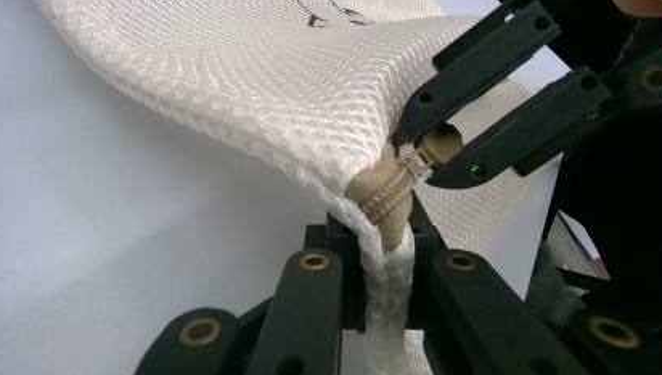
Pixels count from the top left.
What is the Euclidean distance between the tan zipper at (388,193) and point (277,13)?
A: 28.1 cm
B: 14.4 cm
B
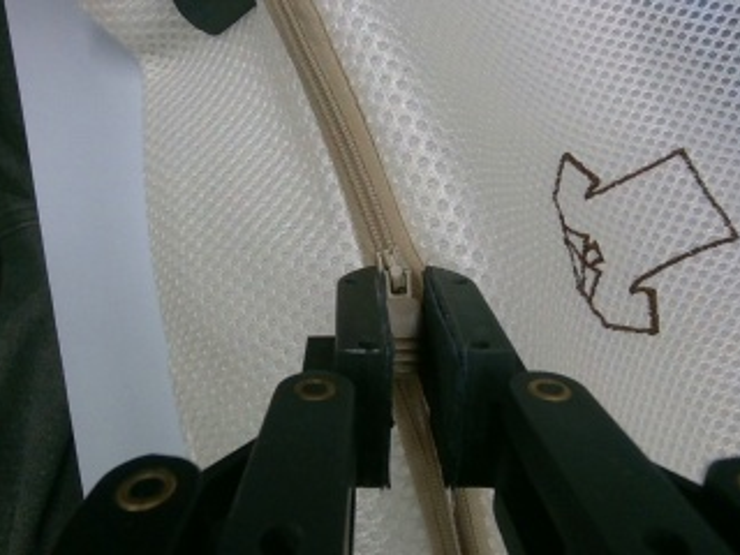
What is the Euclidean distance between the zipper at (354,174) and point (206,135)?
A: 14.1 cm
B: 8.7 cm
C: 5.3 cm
C
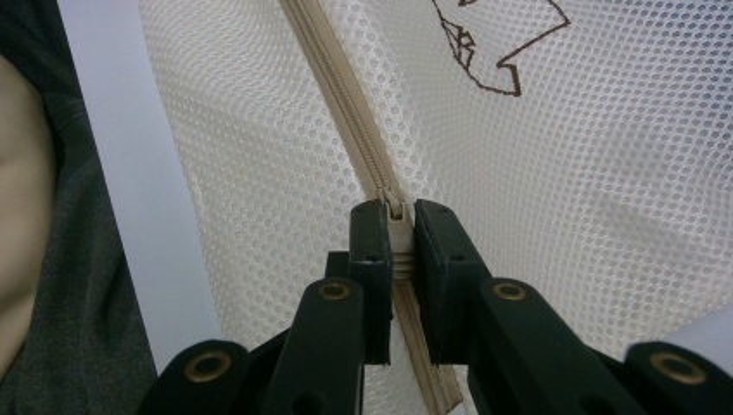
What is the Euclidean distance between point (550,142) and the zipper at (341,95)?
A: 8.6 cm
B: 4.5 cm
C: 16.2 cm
A
